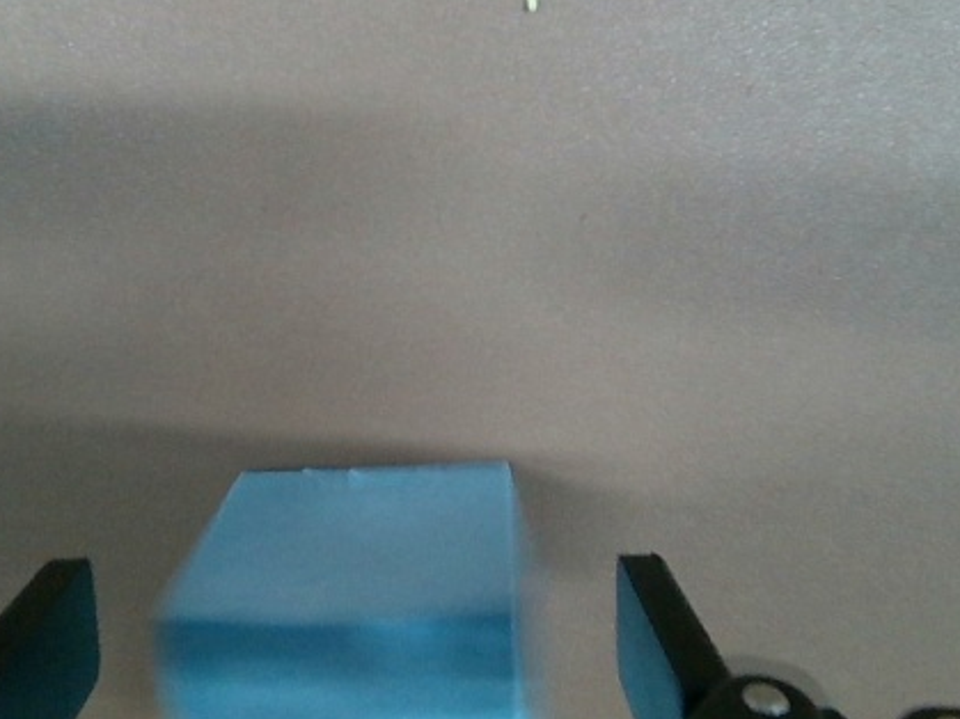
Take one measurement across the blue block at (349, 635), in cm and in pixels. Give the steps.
True size: about 5.9 cm
Endpoints: (158, 642), (527, 630)
Apparent size = sqrt((527 - 158)^2 + (642 - 630)^2) = 369 px
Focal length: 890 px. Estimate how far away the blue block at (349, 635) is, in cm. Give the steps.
Distance from the camera = focal length * true size / apparent size = 890 * 5.9 / 369 = 14.2 cm
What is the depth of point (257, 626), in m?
0.140
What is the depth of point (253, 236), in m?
0.192
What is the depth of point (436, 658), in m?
0.137
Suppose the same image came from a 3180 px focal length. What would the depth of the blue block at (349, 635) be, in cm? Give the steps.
Distance from the camera = focal length * true size / apparent size = 3180 * 5.9 / 369 = 50.8 cm
